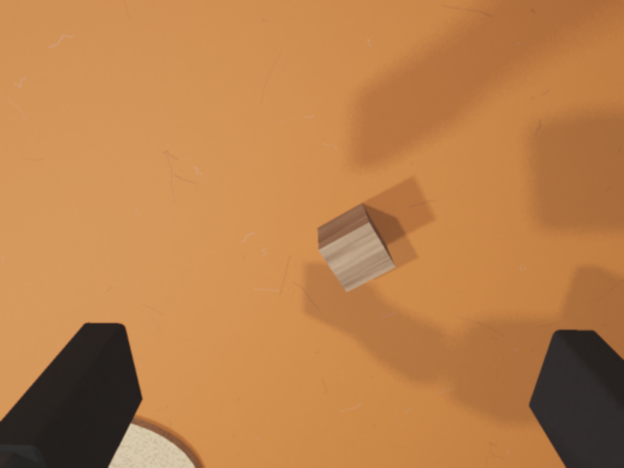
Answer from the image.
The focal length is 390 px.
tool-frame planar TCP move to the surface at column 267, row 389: left by 30 mm; down by 89 mm
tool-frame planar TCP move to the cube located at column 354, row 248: right by 9 mm; up by 4 mm
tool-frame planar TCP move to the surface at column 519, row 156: right by 75 mm; up by 33 mm
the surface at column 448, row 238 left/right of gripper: right
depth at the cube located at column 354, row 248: 145 mm
